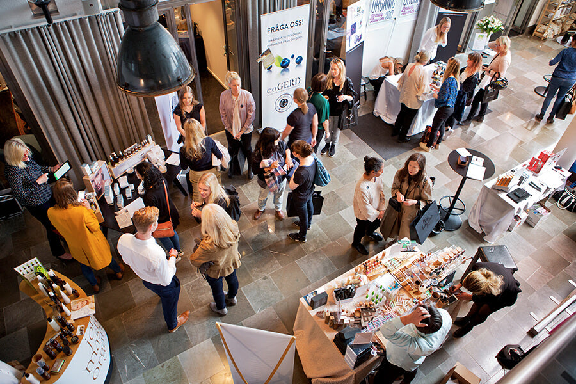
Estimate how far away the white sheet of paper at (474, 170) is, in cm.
461.3
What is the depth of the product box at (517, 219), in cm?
510.9
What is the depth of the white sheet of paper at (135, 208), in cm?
418.8
